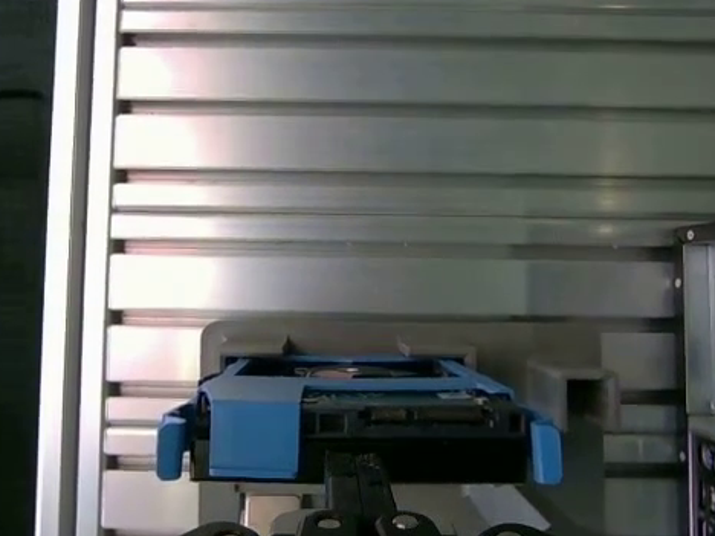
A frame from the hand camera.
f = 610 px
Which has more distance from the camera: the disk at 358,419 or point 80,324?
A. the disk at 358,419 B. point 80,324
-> B
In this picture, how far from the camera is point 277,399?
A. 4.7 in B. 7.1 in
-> B
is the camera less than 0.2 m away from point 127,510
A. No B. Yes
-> A
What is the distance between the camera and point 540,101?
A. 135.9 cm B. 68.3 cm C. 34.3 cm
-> C
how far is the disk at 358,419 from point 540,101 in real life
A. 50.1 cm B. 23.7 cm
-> B
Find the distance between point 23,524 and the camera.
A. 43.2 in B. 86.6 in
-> A
